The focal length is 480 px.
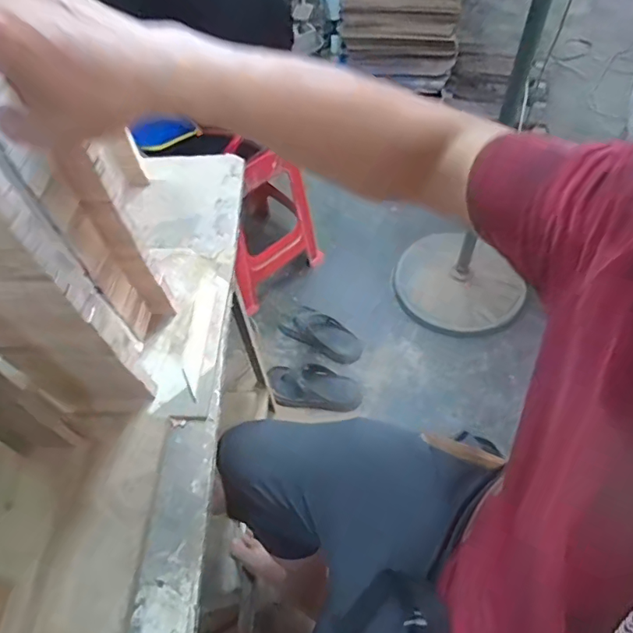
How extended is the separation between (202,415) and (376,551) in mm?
288

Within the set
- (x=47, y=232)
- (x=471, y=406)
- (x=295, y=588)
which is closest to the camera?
(x=47, y=232)

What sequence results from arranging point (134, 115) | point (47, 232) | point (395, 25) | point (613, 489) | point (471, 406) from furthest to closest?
1. point (395, 25)
2. point (471, 406)
3. point (47, 232)
4. point (134, 115)
5. point (613, 489)

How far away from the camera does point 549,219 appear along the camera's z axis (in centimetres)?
29.2

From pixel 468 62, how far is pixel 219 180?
153.6 cm

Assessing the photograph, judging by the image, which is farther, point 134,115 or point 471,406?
point 471,406

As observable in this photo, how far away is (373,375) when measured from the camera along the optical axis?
139.4 cm

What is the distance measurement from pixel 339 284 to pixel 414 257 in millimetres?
289

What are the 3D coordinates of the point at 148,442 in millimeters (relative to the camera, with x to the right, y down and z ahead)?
(-219, 165, 628)

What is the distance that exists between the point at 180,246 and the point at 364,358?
73.2 cm

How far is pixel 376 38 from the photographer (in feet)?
6.15

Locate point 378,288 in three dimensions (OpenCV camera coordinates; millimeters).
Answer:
(218, -95, 1693)

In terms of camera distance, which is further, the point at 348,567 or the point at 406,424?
the point at 406,424

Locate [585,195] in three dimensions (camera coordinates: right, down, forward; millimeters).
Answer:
(151, -68, 272)

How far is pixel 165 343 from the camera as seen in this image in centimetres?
72.2

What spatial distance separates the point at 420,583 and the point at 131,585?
31.8 cm

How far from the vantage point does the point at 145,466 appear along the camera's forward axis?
0.61m

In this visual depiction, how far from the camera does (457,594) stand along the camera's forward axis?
440 millimetres

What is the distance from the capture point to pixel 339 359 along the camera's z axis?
4.735ft

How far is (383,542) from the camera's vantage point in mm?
599

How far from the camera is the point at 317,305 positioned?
172.8 cm

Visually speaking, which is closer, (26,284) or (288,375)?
(26,284)

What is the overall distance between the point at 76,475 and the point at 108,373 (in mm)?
129
